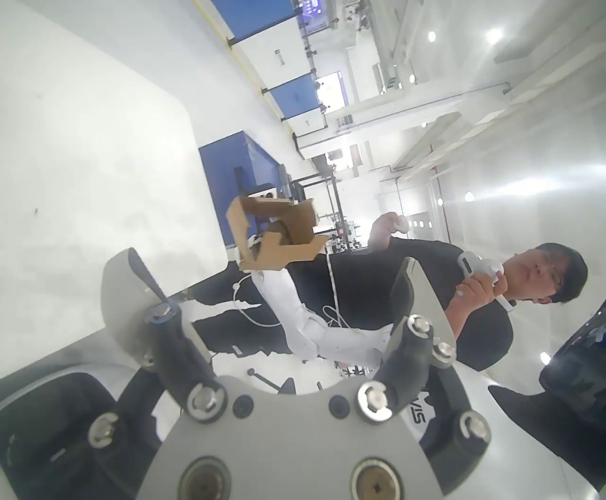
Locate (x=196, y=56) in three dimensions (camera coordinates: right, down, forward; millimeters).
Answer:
(-1056, -2085, 2313)

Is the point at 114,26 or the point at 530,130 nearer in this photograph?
the point at 114,26

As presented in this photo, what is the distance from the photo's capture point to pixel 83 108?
417mm

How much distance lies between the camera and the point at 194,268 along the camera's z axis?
644mm

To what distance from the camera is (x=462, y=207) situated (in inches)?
230.95

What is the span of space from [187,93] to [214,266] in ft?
7.014

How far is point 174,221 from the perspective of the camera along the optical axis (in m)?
0.609

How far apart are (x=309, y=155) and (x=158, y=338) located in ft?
22.974

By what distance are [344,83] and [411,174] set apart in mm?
3214

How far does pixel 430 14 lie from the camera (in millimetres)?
4029

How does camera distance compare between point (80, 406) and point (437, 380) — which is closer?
point (437, 380)

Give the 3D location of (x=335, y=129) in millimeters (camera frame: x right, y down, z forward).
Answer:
(1086, -3188, 5904)

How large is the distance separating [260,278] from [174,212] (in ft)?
0.988

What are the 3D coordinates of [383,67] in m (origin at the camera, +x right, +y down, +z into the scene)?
(2.229, -4.561, 5.441)

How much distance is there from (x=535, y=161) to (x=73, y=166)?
20.205ft

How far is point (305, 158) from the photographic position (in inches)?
261.52

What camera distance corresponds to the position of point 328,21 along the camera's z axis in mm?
5084

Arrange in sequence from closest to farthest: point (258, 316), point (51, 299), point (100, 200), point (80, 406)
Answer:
point (51, 299) < point (100, 200) < point (80, 406) < point (258, 316)

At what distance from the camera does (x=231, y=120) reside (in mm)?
2837

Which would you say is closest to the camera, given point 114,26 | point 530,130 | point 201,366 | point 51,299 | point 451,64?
point 201,366

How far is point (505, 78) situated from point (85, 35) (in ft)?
20.599

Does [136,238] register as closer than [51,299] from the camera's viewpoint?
No

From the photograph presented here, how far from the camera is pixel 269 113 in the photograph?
4.705 m
